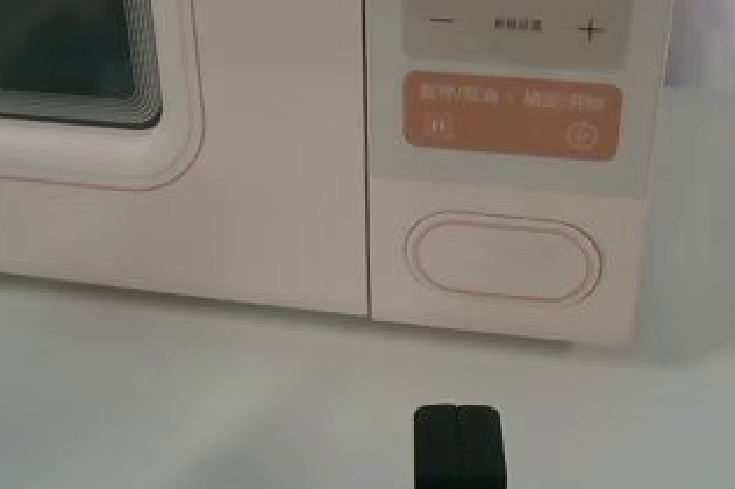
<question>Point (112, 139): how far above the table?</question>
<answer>roughly 6.7 cm</answer>
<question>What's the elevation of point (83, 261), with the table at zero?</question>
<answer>roughly 2.1 cm</answer>
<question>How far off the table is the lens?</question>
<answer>roughly 19.7 cm</answer>
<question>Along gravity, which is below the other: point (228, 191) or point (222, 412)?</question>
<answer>point (222, 412)</answer>
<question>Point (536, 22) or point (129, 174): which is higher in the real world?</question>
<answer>point (536, 22)</answer>
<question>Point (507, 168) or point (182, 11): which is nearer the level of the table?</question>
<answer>point (507, 168)</answer>
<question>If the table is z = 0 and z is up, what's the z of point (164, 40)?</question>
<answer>roughly 10.1 cm</answer>
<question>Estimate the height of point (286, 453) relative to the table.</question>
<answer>roughly 0.0 cm</answer>
